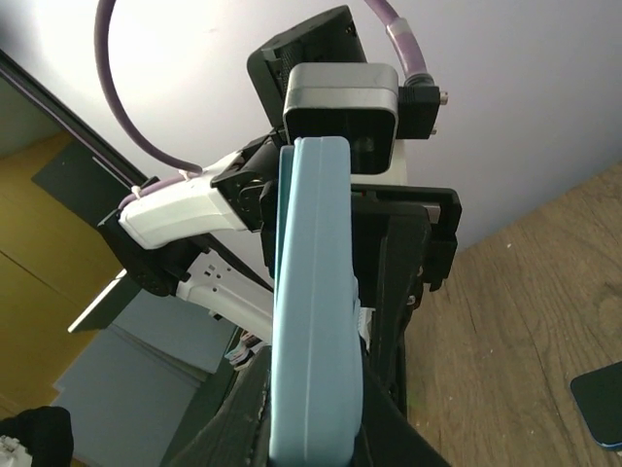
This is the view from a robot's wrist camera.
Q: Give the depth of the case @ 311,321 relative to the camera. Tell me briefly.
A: Roughly 0.061 m from the viewpoint.
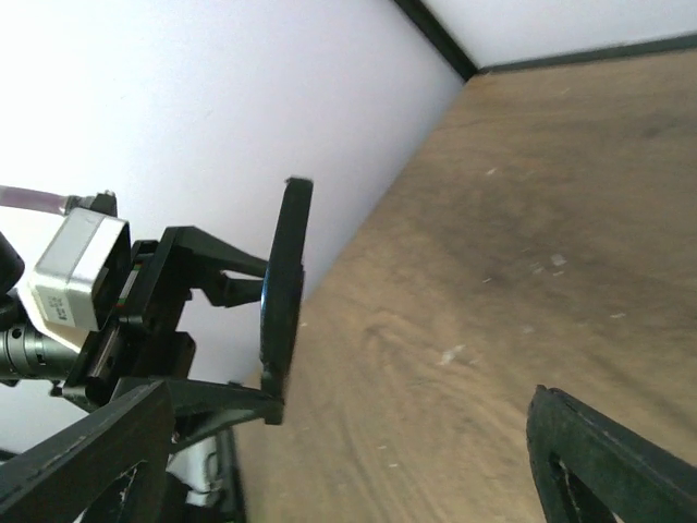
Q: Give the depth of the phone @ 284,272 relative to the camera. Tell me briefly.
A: Roughly 0.177 m from the viewpoint.
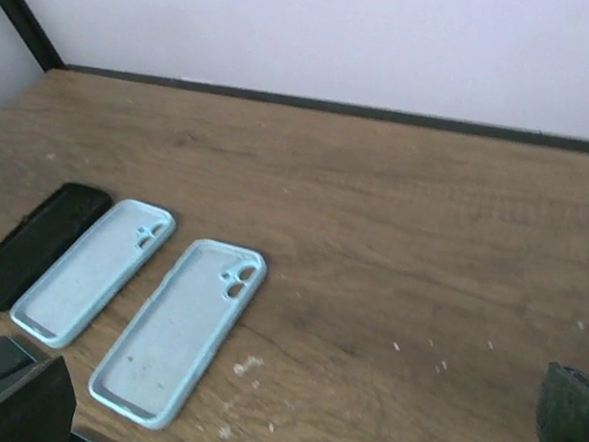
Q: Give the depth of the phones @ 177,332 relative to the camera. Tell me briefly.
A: Roughly 0.374 m from the viewpoint.
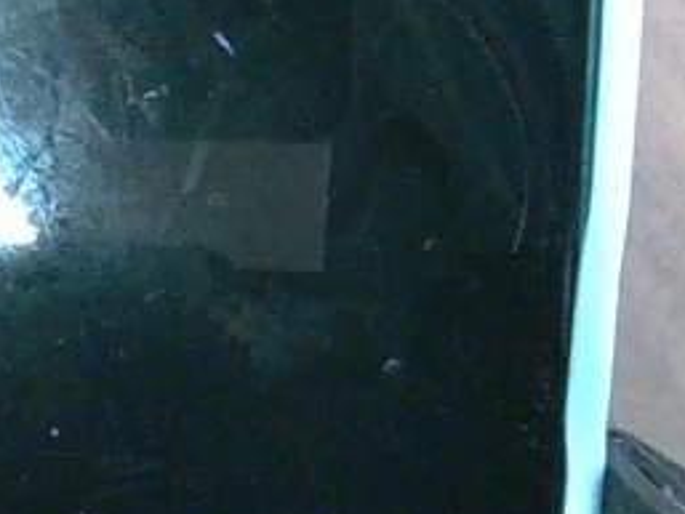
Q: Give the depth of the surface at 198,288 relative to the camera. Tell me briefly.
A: Roughly 0.085 m from the viewpoint.
